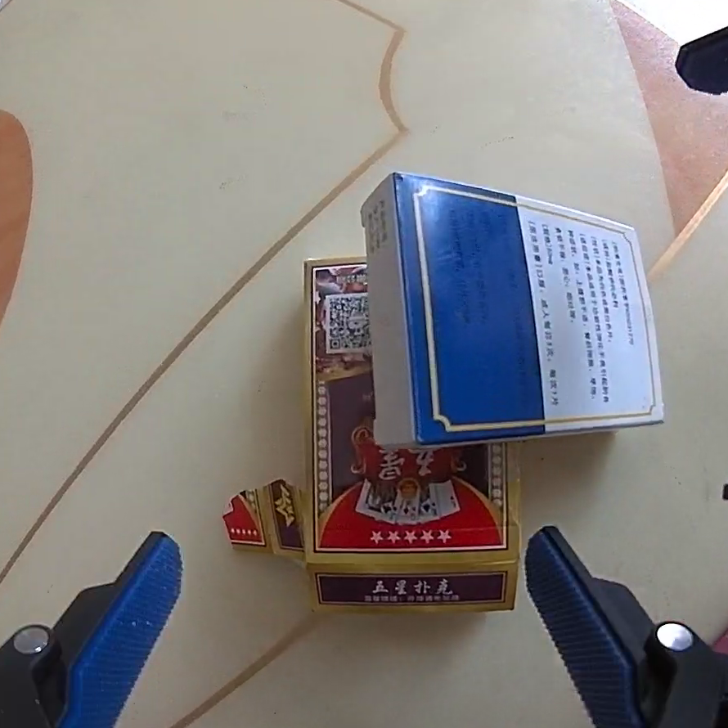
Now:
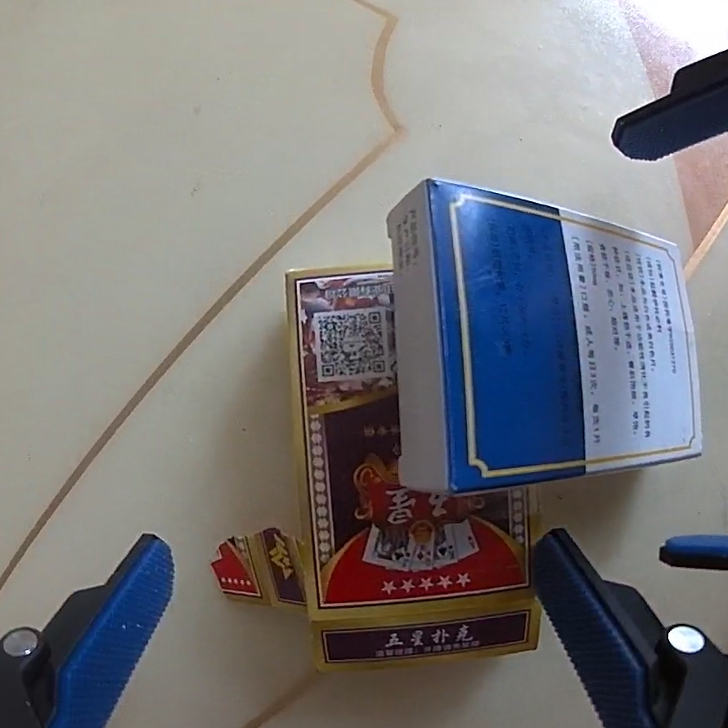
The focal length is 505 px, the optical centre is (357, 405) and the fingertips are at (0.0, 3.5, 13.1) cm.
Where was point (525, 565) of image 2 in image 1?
[503, 528]
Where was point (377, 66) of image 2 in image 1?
[385, 74]
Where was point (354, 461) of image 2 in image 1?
[352, 422]
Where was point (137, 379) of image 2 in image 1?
[166, 351]
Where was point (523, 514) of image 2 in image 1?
[501, 480]
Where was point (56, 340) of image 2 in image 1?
[95, 316]
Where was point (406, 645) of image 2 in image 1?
[391, 593]
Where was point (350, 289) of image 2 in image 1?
[358, 276]
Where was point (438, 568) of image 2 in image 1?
[422, 523]
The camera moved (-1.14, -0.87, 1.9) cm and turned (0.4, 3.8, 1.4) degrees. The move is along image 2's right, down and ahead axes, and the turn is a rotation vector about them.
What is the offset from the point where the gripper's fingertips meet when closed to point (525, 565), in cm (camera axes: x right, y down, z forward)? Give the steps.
In image 1: (503, 528)
Lens distortion: too large to triangulate
Depth by eye ≈ 11.7 cm
Right of the camera ≈ 4.2 cm
Down from the camera ≈ 4.0 cm
From the fingertips = (right, down, depth) - fingertips = (4.2, 4.0, 11.7) - (0.0, 3.5, 13.1) = (4.2, 0.5, -1.4) cm
Would the fingertips close on that exact spot? maybe
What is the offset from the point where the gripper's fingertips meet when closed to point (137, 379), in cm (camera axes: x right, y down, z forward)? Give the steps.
In image 1: (166, 351)
Lens distortion: too large to triangulate
Depth by eye ≈ 15.0 cm
Right of the camera ≈ -7.1 cm
Down from the camera ≈ -0.8 cm
From the fingertips = (right, down, depth) - fingertips = (-7.1, -0.8, 15.0) - (0.0, 3.5, 13.1) = (-7.1, -4.3, 1.9) cm
Would the fingertips close on that exact spot? no
